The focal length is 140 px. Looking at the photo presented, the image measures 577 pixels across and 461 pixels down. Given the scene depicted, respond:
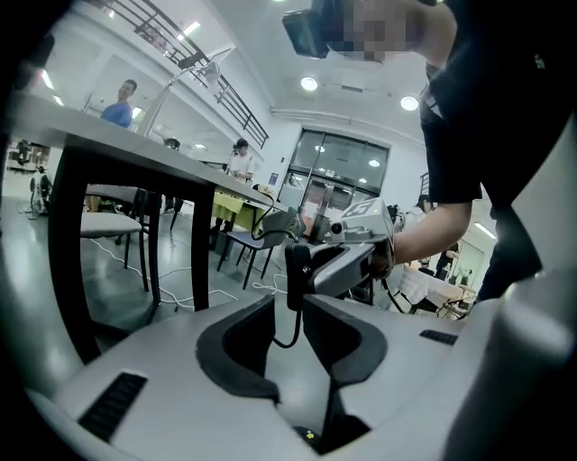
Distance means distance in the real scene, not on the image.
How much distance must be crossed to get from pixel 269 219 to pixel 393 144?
5562mm

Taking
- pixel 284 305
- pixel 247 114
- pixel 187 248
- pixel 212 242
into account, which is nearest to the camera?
pixel 284 305

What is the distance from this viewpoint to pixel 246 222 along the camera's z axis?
2056 mm

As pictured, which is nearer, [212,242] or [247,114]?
[212,242]

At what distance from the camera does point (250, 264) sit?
1114 millimetres

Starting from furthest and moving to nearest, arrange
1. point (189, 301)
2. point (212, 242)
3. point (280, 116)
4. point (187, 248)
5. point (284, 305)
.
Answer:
point (280, 116)
point (212, 242)
point (187, 248)
point (284, 305)
point (189, 301)

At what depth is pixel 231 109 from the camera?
290.8cm

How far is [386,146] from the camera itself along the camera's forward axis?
12.894ft

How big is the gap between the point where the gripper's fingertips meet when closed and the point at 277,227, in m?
0.968

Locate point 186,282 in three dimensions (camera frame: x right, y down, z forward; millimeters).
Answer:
(-814, 402, 893)

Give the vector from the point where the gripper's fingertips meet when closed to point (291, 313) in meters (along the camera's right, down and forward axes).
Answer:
(0.010, 0.627, 0.918)

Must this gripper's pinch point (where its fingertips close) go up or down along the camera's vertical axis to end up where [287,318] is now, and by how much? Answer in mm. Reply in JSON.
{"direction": "down", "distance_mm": 627}

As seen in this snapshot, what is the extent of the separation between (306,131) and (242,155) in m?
4.195

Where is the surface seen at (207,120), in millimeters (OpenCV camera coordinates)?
(-1886, -2584, 2357)

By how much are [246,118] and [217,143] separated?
1246 mm

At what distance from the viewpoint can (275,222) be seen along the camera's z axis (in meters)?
1.030

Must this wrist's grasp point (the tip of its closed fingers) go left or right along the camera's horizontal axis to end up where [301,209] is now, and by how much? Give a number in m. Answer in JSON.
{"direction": "right", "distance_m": 0.431}

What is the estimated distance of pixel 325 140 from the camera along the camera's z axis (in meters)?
4.639

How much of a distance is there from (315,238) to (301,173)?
246.3 centimetres

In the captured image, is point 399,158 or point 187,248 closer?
point 187,248

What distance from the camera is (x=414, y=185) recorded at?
11.555ft

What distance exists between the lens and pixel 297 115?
4.321 m

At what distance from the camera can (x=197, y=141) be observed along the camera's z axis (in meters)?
3.782

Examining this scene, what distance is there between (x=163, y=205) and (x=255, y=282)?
246.5cm

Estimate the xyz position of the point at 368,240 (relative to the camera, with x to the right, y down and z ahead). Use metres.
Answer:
(0.108, 0.013, 0.173)

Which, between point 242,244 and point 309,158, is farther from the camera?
point 309,158

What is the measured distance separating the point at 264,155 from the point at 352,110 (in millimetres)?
3675
